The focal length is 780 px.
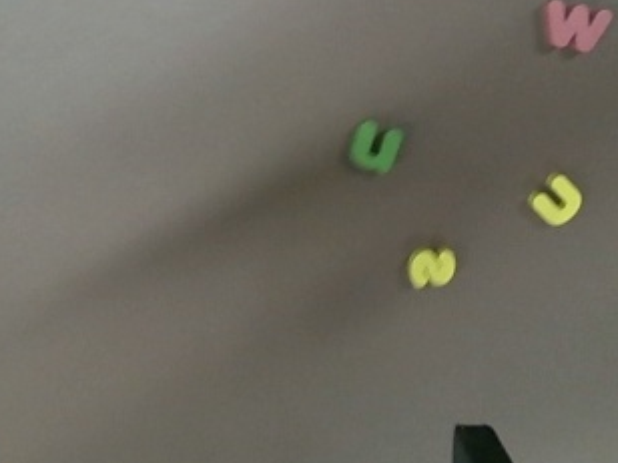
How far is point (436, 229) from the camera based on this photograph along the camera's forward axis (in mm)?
436

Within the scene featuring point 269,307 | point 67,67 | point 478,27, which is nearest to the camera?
point 67,67

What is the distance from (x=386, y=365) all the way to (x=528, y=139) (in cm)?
15.1

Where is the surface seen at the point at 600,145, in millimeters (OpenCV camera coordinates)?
(162, -48, 436)

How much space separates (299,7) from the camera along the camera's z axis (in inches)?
15.28

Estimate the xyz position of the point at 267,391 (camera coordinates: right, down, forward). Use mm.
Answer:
(-24, 90, 451)

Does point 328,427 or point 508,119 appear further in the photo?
point 328,427

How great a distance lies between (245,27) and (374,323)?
18.0cm

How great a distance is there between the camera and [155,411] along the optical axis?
444 mm

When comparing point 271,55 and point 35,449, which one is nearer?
point 271,55

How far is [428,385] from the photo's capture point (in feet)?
1.525

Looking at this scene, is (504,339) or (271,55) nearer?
(271,55)

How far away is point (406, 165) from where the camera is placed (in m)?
0.422

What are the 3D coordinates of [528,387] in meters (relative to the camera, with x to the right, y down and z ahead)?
(0.129, 0.091, 0.475)

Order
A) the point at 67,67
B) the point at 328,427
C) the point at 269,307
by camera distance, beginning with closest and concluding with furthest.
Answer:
the point at 67,67 → the point at 269,307 → the point at 328,427

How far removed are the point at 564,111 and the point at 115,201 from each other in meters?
0.247

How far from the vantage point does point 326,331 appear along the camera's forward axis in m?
0.445

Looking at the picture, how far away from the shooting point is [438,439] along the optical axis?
18.78 inches

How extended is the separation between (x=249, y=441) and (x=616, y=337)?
0.734 feet

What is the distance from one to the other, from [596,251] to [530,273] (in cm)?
4.1

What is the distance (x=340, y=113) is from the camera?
0.408 m

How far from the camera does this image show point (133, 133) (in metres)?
0.395

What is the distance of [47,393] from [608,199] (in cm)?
33.1
